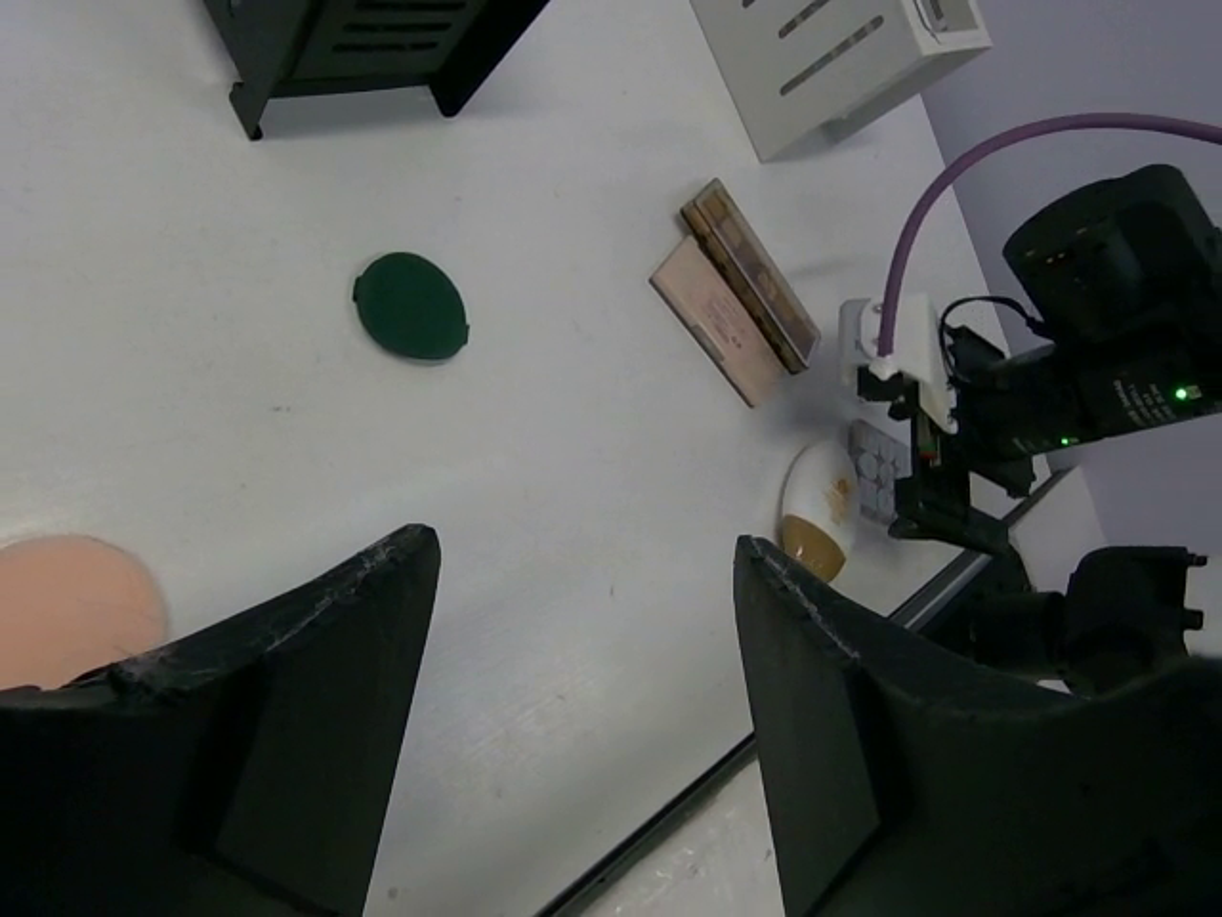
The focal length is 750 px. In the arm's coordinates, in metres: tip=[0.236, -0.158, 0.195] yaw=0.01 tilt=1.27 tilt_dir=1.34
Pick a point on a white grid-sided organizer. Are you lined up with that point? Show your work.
White grid-sided organizer: pixel (839, 65)
Where the gripper would land if it went straight down: (308, 619)
Gap right in the picture ≈ 0.252 m
Gap up in the picture ≈ 0.351 m
Picture right, in the arm's axes = (cos(yaw), sin(yaw)) = (cos(0.01), sin(0.01)) = (1.000, 0.010)
Picture up, in the arm's axes = (-sin(yaw), cos(yaw)) = (-0.010, 1.000)
Move = gap right * picture right + gap up * picture up = 0.252 * (1.000, 0.010) + 0.351 * (-0.010, 1.000) = (0.248, 0.354) m
Goal = tip + move = (0.236, -0.158) + (0.248, 0.354) = (0.484, 0.196) m
Distance to move = sqrt(0.248^2 + 0.354^2) = 0.432 m
Lined up (within 0.02 m)? 0.432 >= 0.02, so no
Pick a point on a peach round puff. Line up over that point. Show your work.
Peach round puff: pixel (65, 602)
Where the gripper would land if it went straight down: (308, 619)
Gap right in the picture ≈ -0.078 m
Gap up in the picture ≈ 0.000 m
Picture right, in the arm's axes = (cos(yaw), sin(yaw)) = (cos(0.01), sin(0.01)) = (1.000, 0.010)
Picture up, in the arm's axes = (-sin(yaw), cos(yaw)) = (-0.010, 1.000)
Move = gap right * picture right + gap up * picture up = -0.078 * (1.000, 0.010) + 0.000 * (-0.010, 1.000) = (-0.078, -0.001) m
Goal = tip + move = (0.236, -0.158) + (-0.078, -0.001) = (0.158, -0.159) m
Distance to move = sqrt((-0.078)^2 + (-0.001)^2) = 0.078 m
Lined up before moving (within 0.02 m)? 0.078 >= 0.02, so no
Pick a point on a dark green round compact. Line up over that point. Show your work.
Dark green round compact: pixel (413, 306)
Where the gripper would land if it went straight down: (308, 619)
Gap right in the picture ≈ 0.026 m
Gap up in the picture ≈ 0.141 m
Picture right, in the arm's axes = (cos(yaw), sin(yaw)) = (cos(0.01), sin(0.01)) = (1.000, 0.010)
Picture up, in the arm's axes = (-sin(yaw), cos(yaw)) = (-0.010, 1.000)
Move = gap right * picture right + gap up * picture up = 0.026 * (1.000, 0.010) + 0.141 * (-0.010, 1.000) = (0.025, 0.141) m
Goal = tip + move = (0.236, -0.158) + (0.025, 0.141) = (0.261, -0.017) m
Distance to move = sqrt(0.025^2 + 0.141^2) = 0.143 m
Lined up before moving (within 0.02 m)? 0.143 >= 0.02, so no
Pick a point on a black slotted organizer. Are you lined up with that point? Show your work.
Black slotted organizer: pixel (363, 46)
Where the gripper would land if it went straight down: (308, 619)
Gap right in the picture ≈ -0.023 m, after correcting for the viewing angle (in raw pixels, the point is right of the landing spot)
Gap up in the picture ≈ 0.222 m
Picture right, in the arm's axes = (cos(yaw), sin(yaw)) = (cos(0.01), sin(0.01)) = (1.000, 0.010)
Picture up, in the arm's axes = (-sin(yaw), cos(yaw)) = (-0.010, 1.000)
Move = gap right * picture right + gap up * picture up = -0.023 * (1.000, 0.010) + 0.222 * (-0.010, 1.000) = (-0.025, 0.222) m
Goal = tip + move = (0.236, -0.158) + (-0.025, 0.222) = (0.211, 0.064) m
Distance to move = sqrt((-0.025)^2 + 0.222^2) = 0.223 m
Lined up (within 0.02 m)? 0.223 >= 0.02, so no
